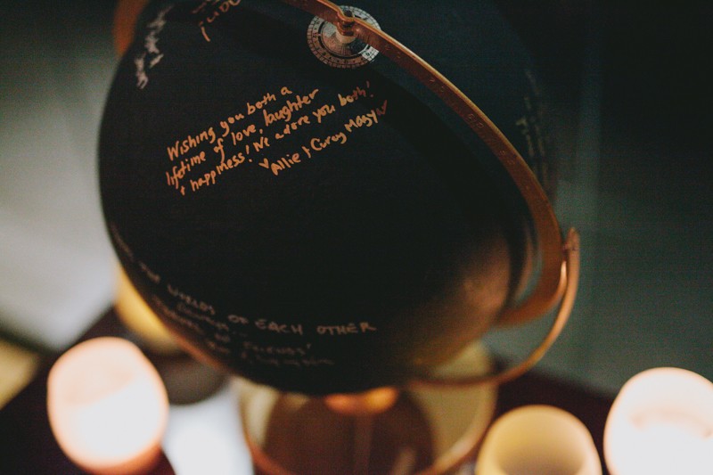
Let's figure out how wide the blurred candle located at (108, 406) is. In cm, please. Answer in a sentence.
For the blurred candle located at (108, 406), the width is 7.3 cm.
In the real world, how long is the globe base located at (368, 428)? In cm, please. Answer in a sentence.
The length of the globe base located at (368, 428) is about 16.5 cm.
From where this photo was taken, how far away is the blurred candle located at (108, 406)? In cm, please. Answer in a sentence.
The distance between the lens and the blurred candle located at (108, 406) is 65.0 cm.
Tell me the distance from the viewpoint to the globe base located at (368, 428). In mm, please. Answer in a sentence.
The globe base located at (368, 428) has a depth from the camera of 729 mm.
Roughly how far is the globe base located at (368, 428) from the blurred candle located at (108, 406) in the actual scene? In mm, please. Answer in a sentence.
Measured in 3D, the distance from the globe base located at (368, 428) to the blurred candle located at (108, 406) is 177 mm.
